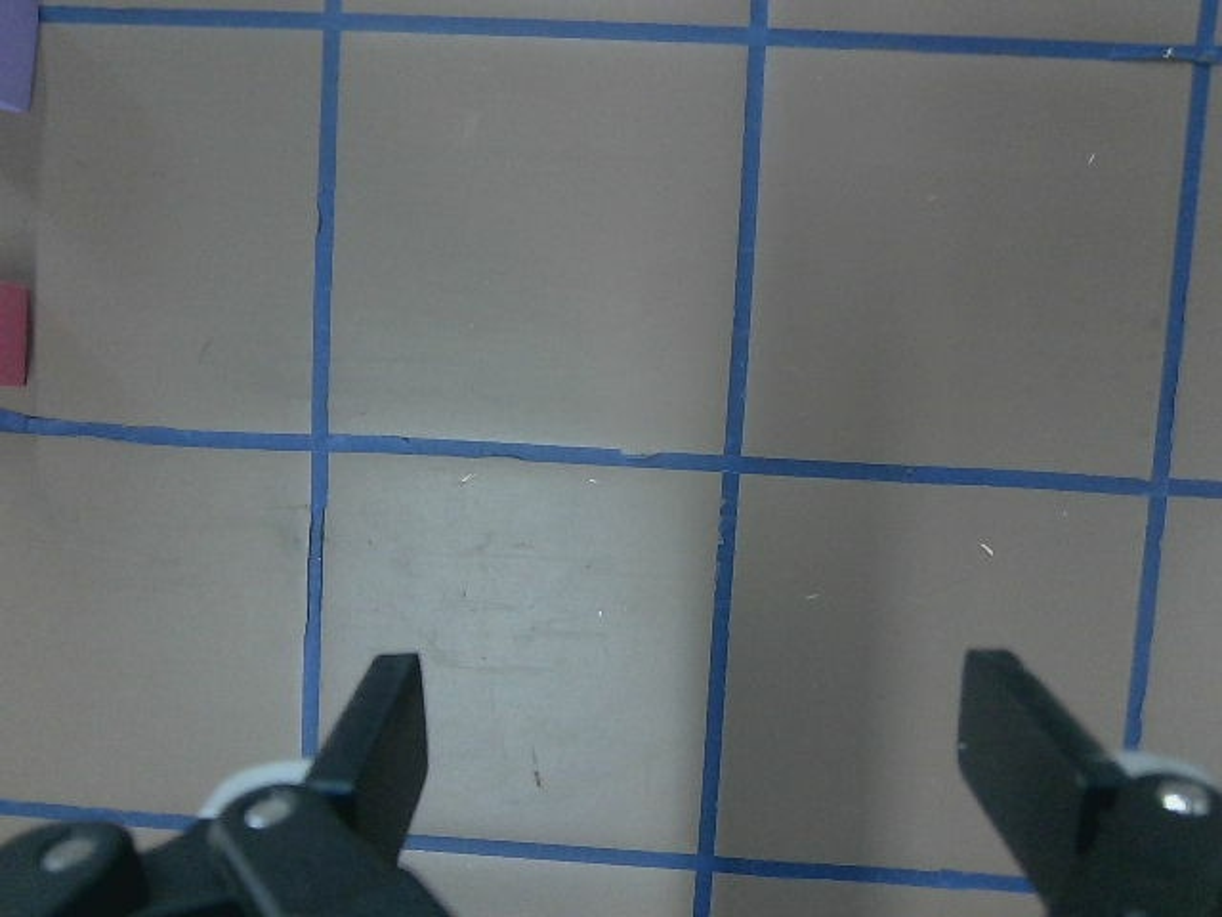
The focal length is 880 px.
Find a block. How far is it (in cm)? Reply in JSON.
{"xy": [14, 297], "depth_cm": 50.4}
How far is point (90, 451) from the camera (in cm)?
52.1
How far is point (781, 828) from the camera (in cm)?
50.9
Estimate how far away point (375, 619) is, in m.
0.517
